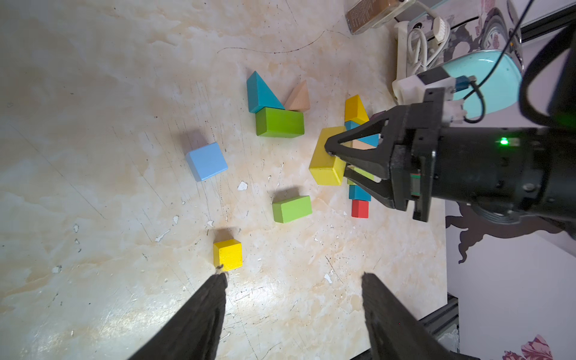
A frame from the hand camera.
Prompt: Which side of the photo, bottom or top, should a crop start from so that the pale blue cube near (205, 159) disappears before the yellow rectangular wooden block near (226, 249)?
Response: Top

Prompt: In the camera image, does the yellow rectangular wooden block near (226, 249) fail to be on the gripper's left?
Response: No

